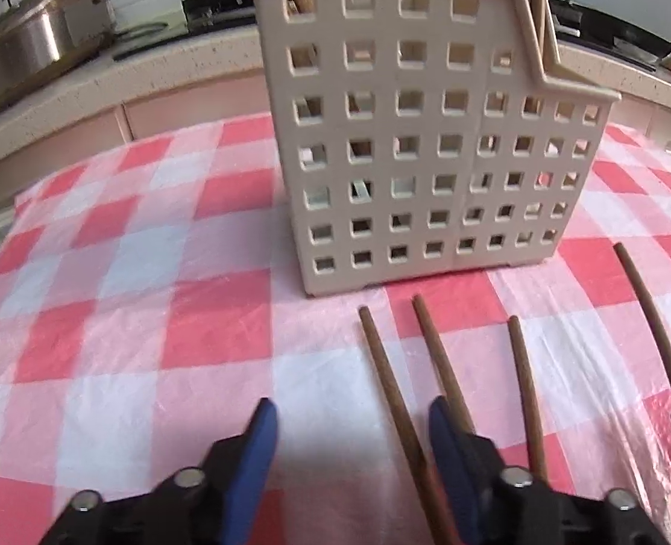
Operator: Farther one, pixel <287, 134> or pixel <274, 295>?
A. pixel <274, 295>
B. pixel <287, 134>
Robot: A
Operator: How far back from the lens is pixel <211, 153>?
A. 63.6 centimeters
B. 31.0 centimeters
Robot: B
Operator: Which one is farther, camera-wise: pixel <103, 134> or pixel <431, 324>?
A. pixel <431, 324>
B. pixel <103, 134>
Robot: B
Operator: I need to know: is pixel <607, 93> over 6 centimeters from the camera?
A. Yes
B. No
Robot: A
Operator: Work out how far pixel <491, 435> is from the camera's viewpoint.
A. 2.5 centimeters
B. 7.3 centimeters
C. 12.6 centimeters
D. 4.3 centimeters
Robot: C
